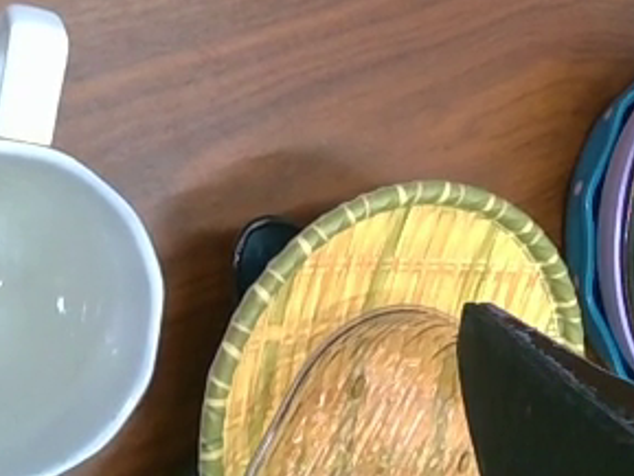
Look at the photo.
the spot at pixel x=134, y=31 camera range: 0.319 metres
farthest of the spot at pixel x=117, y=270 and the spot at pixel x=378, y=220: The spot at pixel x=378, y=220
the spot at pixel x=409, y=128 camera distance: 0.391 metres
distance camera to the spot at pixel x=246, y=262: 0.311 metres
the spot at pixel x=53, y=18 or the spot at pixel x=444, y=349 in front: The spot at pixel x=53, y=18
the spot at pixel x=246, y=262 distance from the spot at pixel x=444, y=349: 0.098 metres
